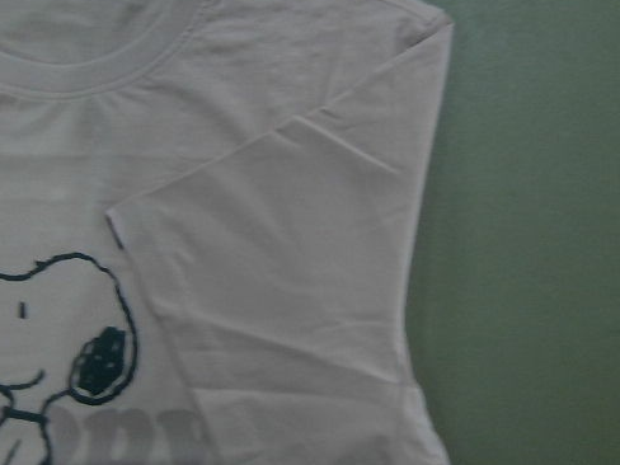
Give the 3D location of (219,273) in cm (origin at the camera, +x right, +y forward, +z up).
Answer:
(-4.8, 31.1, -2.2)

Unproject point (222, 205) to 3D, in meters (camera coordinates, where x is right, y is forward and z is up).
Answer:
(-0.046, 0.315, 0.015)

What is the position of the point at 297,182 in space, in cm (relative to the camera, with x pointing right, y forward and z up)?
(-0.6, 31.3, 2.7)

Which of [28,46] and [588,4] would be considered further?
[28,46]

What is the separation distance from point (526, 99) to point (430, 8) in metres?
0.073

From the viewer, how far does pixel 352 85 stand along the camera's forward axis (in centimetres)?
31.7

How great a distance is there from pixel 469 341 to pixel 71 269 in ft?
0.696

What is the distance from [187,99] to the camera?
0.325 metres

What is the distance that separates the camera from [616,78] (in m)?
0.304

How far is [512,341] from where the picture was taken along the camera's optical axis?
295mm

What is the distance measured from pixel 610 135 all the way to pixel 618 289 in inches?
3.17

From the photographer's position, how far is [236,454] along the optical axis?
0.981 feet

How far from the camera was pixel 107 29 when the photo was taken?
0.333 metres

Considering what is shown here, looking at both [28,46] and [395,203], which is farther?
[28,46]

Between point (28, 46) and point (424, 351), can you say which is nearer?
point (424, 351)

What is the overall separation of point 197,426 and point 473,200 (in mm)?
183

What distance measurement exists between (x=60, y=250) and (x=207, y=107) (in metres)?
0.110

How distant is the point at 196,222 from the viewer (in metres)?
0.316

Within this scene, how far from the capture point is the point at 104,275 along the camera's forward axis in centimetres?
31.8

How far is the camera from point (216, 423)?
11.88 inches

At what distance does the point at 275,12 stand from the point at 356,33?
0.047m
